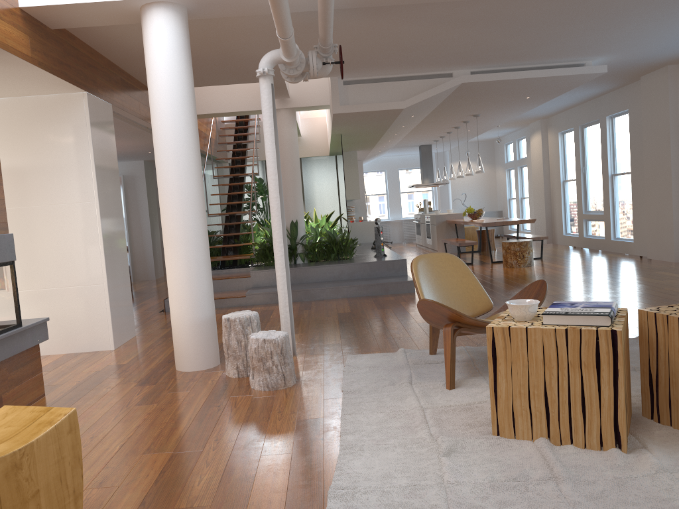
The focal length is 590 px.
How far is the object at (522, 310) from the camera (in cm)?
272.2
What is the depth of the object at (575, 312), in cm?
264.5
